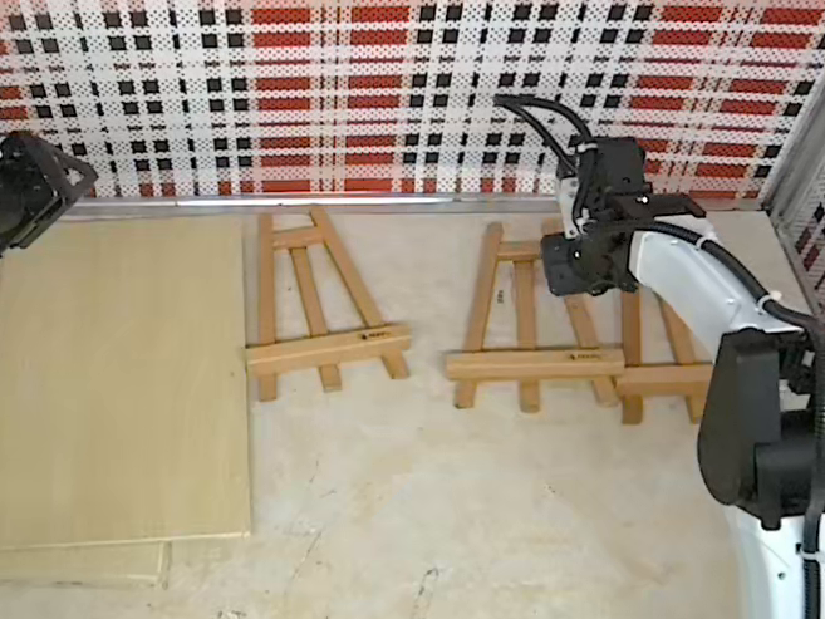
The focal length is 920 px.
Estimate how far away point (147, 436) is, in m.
1.007
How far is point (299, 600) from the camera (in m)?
0.890
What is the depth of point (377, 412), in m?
1.051
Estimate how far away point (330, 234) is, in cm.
118.5
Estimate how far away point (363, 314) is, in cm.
111.4
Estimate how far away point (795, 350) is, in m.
0.656
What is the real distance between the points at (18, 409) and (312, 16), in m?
0.556
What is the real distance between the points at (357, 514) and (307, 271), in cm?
33.4
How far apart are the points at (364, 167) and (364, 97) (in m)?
0.130
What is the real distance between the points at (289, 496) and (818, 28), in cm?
81.4
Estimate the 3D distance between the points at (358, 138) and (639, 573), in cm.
63.6
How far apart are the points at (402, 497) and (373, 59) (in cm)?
52.3
